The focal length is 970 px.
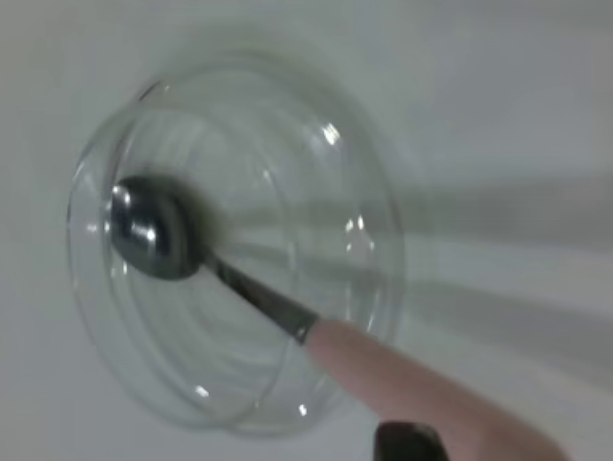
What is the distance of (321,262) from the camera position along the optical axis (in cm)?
22.3

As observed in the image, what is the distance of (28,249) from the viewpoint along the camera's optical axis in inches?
11.42

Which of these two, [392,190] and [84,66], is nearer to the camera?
[392,190]

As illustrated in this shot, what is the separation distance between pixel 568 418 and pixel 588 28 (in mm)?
73

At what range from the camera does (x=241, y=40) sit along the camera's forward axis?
0.742 feet

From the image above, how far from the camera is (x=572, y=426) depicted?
0.192 metres

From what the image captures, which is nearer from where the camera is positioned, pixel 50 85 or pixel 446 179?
pixel 446 179

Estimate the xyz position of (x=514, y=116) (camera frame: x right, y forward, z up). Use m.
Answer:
(0.039, 0.189, 0.022)

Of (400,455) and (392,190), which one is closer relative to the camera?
(400,455)

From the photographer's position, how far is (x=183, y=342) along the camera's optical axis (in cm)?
25.5

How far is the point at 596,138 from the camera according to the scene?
0.590 feet

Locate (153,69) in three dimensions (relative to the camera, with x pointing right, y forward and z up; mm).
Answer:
(-39, 245, 41)

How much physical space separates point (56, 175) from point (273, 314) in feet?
0.283

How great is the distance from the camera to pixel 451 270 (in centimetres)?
20.3

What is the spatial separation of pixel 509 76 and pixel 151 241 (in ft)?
0.333

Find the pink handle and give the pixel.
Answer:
[442,423]

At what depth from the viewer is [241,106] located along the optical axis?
229mm

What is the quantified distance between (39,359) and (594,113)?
0.188 metres
